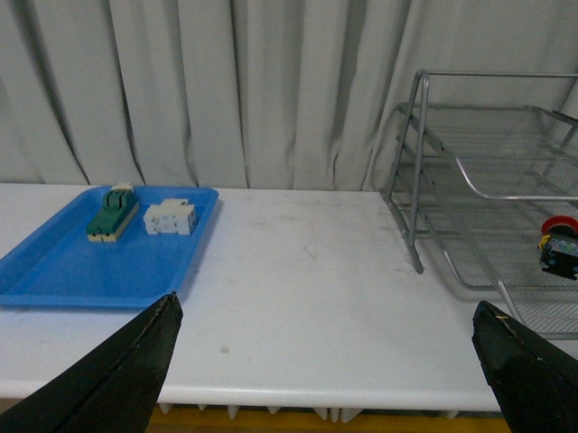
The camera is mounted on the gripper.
What does the green-topped block at (x=112, y=212) measure across in cm? Tell me briefly. Answer: 5.5 cm
How wide must the gripper open to fit around the white component at (x=172, y=218) in cm? Tell me briefly. Answer: 8.4 cm wide.
I want to know how far the white component at (x=172, y=218) is from the camera. Give it in cm. Answer in a sentence. Answer: The white component at (x=172, y=218) sits about 58.7 cm away.
How far does the camera sit from the green-topped block at (x=112, y=212) in cm? Tell me briefly. Answer: Roughly 61.2 cm.
Tell me the distance from the viewpoint to the rack at (x=417, y=180). Give it in cm. Tell me briefly. Answer: Maybe 53.1 cm.
